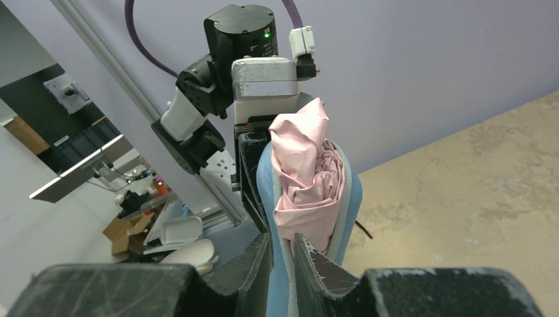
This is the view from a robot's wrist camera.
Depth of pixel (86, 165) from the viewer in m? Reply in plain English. From the look of it, pixel (86, 165) is 1.088 meters from the camera.
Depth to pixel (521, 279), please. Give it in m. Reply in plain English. Seen from the camera, pixel (521, 279) lies at a depth of 0.424 meters.
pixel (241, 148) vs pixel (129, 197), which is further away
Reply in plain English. Between pixel (241, 148) and pixel (129, 197), the greater distance from the camera belongs to pixel (129, 197).
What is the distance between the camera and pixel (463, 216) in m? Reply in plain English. In camera coordinates, pixel (463, 216) has a depth of 0.551 meters.
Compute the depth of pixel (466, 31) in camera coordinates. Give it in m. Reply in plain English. The distance from the camera to pixel (466, 31) comes out to 0.643 meters.
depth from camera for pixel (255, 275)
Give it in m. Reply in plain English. The depth of pixel (255, 275) is 0.083 meters.
